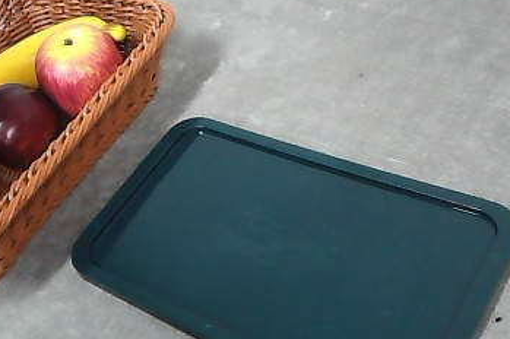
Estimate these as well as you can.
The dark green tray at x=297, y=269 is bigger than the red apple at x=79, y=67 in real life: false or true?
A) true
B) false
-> A
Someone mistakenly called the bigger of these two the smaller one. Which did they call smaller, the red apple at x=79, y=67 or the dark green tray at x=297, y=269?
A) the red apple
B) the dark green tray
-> B
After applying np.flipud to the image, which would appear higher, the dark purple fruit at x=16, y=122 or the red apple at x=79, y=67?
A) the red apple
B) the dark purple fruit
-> B
